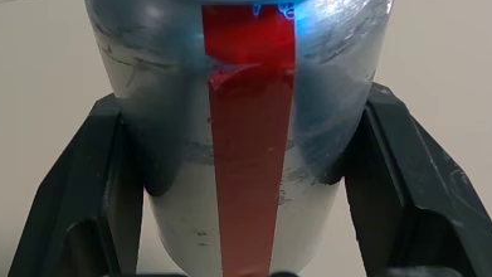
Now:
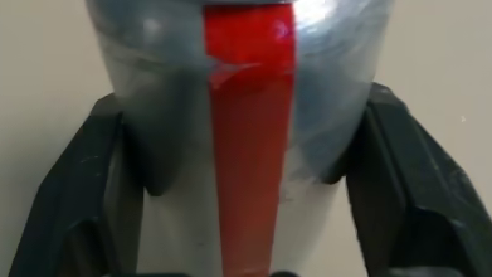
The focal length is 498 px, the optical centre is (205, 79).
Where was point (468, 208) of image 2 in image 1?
on the gripper
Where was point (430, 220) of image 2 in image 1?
on the gripper
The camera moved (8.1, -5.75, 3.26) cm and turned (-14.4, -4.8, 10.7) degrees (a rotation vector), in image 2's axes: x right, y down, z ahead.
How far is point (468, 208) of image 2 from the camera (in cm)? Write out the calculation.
Match in image 1: it moves with the camera, so can't triangulate
Depth by eye ~ 7.6 cm
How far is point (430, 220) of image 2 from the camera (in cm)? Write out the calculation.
Match in image 1: it moves with the camera, so can't triangulate
Depth by eye ~ 7.7 cm
